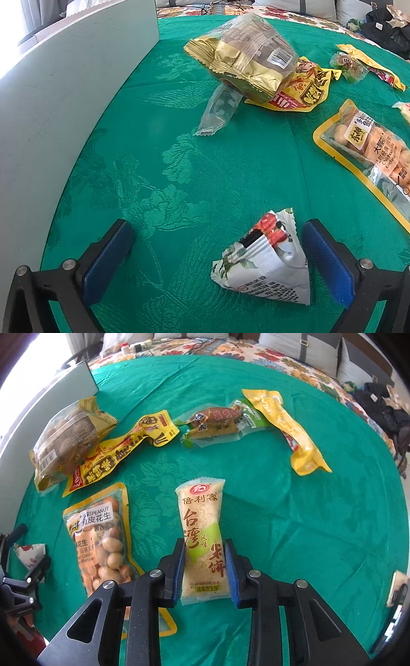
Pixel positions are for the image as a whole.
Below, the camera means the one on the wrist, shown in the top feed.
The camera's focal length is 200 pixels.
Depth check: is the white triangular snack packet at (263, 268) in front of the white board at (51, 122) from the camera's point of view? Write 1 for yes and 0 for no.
1
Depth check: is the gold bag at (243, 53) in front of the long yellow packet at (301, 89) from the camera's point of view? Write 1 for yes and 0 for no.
1
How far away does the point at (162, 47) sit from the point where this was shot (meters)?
0.283 m.
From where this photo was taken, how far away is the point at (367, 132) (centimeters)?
12.0 cm.
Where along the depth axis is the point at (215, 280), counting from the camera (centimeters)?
9.3 cm.
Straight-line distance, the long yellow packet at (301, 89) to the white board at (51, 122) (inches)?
8.7 in.
